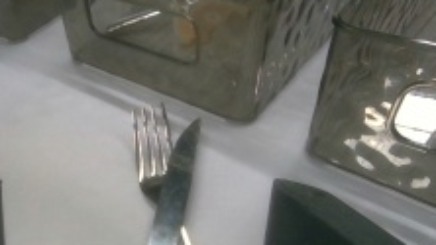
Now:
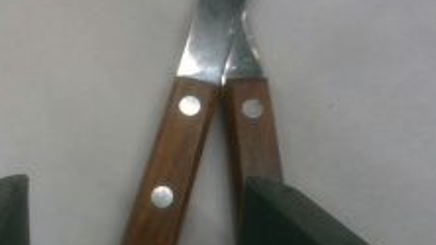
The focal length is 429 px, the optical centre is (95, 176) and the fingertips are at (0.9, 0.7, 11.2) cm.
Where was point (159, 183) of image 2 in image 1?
out of view
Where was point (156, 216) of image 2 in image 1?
out of view
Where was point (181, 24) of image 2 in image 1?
[143, 243]
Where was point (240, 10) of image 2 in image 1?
[180, 231]
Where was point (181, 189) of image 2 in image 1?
out of view
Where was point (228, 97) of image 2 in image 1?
out of view
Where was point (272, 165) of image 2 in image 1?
out of view
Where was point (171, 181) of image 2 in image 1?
out of view
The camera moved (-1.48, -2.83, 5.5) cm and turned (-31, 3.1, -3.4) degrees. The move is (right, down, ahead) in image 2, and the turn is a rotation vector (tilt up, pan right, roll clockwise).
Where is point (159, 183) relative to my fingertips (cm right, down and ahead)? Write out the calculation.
In image 1: out of view, so can't triangulate
Depth: about 11.9 cm
Right of the camera = (x - centre x) * depth / focal length = (159 - 95) * 11.9 / 429 = 1.8 cm
Down from the camera = (y - centre y) * depth / focal length = (183 - 176) * 11.9 / 429 = 0.2 cm
Offset = (right, down, depth) - fingertips = (1.8, 0.2, 11.9) - (0.9, 0.7, 11.2) = (0.9, -0.5, 0.7) cm
Would closing now pinch that exact spot? maybe
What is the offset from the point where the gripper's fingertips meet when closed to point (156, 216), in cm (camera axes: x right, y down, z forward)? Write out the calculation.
In image 1: out of view, so can't triangulate
Depth: about 11.8 cm
Right of the camera = (x - centre x) * depth / focal length = (156 - 95) * 11.8 / 429 = 1.7 cm
Down from the camera = (y - centre y) * depth / focal length = (216 - 176) * 11.8 / 429 = 1.1 cm
Offset = (right, down, depth) - fingertips = (1.7, 1.1, 11.8) - (0.9, 0.7, 11.2) = (0.8, 0.4, 0.6) cm
Would closing now pinch that exact spot? yes
